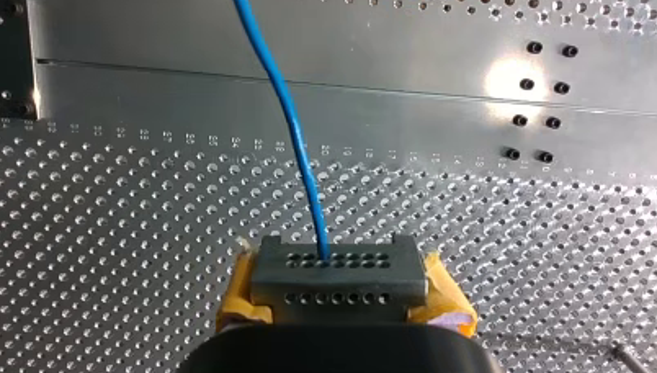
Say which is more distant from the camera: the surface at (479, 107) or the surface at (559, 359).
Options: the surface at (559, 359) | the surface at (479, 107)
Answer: the surface at (559, 359)
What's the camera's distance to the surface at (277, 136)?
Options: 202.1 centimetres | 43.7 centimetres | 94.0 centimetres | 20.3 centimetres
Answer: 43.7 centimetres
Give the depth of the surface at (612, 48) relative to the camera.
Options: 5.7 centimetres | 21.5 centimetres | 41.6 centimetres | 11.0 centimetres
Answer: 41.6 centimetres
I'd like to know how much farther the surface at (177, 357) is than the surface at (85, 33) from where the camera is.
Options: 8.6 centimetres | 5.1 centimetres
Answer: 8.6 centimetres
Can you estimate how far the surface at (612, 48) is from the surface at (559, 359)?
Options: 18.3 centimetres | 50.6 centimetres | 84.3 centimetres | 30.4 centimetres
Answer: 30.4 centimetres
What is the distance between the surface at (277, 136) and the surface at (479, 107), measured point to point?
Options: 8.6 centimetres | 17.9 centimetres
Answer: 17.9 centimetres
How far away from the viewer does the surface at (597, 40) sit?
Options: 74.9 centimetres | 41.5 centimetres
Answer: 41.5 centimetres
